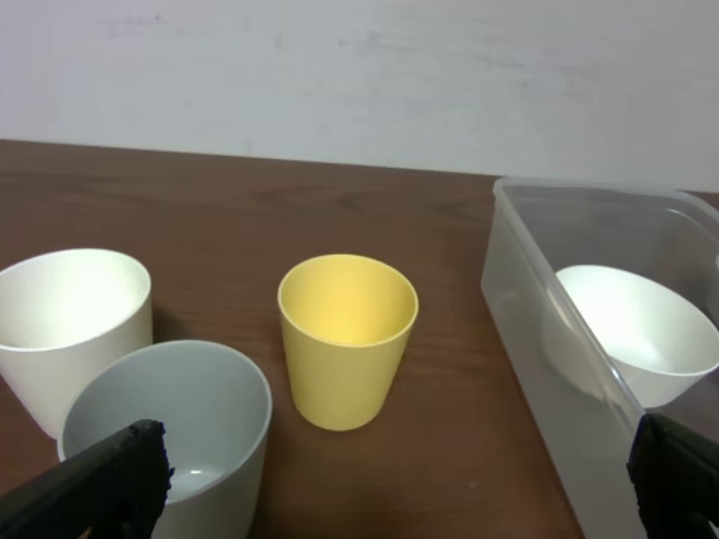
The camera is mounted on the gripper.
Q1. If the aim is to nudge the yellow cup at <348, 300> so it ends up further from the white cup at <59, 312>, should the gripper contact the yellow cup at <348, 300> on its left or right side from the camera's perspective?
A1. left

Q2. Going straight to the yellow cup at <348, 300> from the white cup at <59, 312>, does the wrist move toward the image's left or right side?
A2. right

